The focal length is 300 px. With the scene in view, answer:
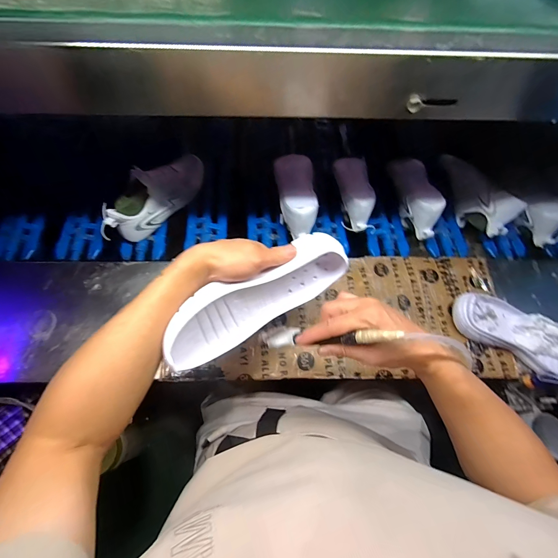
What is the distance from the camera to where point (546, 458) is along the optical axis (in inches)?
13.03

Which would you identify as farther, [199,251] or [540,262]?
[540,262]

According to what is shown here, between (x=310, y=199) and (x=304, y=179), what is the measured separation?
3.19 inches

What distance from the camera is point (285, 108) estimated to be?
557 mm

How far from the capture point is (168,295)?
0.33 metres

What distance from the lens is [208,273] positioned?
0.35 m

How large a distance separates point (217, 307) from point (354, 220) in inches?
16.85

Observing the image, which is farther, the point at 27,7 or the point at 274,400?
the point at 274,400

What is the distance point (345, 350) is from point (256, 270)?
0.14 meters

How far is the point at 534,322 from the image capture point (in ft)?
1.95

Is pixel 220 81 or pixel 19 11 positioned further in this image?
pixel 220 81

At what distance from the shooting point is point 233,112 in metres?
0.58

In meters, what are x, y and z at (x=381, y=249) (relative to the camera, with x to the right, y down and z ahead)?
(0.234, -0.068, 0.714)

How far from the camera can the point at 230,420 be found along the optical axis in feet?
1.84

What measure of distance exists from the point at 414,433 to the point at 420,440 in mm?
16

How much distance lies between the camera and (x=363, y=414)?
0.61 m

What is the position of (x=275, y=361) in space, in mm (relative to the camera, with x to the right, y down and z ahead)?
(-7, 153, 558)

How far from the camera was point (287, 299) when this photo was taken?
0.44 metres

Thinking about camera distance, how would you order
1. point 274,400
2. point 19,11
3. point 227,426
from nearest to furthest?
1. point 19,11
2. point 227,426
3. point 274,400

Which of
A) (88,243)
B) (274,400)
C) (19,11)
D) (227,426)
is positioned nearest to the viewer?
(19,11)

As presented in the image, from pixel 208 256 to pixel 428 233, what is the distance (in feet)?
1.76

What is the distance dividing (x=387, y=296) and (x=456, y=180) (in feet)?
1.27

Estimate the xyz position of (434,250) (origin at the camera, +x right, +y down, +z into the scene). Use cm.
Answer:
(36.4, -6.7, 73.2)
